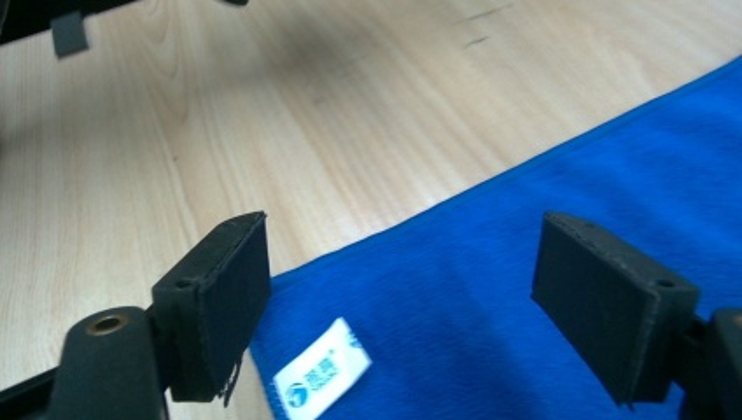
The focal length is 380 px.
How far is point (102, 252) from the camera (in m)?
0.174
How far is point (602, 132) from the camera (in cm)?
18.3
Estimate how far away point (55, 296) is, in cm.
16.4
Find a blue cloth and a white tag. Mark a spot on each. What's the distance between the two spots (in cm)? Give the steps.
Blue cloth: pixel (426, 286), depth ≈ 15.3 cm
White tag: pixel (326, 370), depth ≈ 13.7 cm
Difference across the image ≈ 4.7 cm
Depth difference = 15.3 − 13.7 = 1.6 cm
Total distance = √(difference across the image² + depth difference²) = √(4.7² + 1.6²) = 5.0 cm
